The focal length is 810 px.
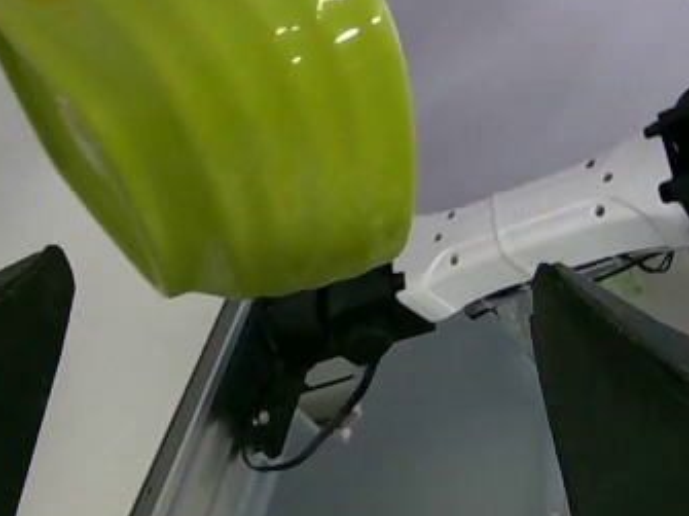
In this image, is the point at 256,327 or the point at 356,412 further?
the point at 356,412

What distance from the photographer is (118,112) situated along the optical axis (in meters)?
0.13

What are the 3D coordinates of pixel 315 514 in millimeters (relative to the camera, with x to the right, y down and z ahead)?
(-23, 199, 648)

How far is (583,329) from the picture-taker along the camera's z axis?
0.12 metres

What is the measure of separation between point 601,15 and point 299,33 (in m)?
0.67

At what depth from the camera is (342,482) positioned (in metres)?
0.69

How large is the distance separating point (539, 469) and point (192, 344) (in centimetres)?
55.8

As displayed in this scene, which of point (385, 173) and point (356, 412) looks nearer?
point (385, 173)

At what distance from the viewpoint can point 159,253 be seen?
0.492 feet

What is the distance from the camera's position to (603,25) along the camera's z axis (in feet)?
2.39

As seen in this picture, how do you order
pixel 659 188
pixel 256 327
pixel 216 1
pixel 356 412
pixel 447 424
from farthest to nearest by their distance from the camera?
1. pixel 447 424
2. pixel 356 412
3. pixel 256 327
4. pixel 659 188
5. pixel 216 1

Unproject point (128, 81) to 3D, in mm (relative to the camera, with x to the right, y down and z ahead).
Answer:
(-36, -29, 130)

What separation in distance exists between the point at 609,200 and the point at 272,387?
0.954 ft

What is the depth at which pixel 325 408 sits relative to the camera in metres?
0.68

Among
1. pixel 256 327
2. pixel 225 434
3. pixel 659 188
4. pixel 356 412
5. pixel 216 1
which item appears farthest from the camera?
pixel 356 412

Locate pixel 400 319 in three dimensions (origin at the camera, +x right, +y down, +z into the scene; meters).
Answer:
(0.039, 0.042, 0.574)

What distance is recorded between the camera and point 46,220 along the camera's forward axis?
0.53 m

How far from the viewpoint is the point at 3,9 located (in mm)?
144

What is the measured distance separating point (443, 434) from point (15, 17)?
750 mm

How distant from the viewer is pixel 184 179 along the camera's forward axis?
137mm

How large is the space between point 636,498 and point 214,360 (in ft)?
1.73

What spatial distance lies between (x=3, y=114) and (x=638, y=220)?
0.41 m

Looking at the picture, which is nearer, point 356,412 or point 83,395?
point 83,395
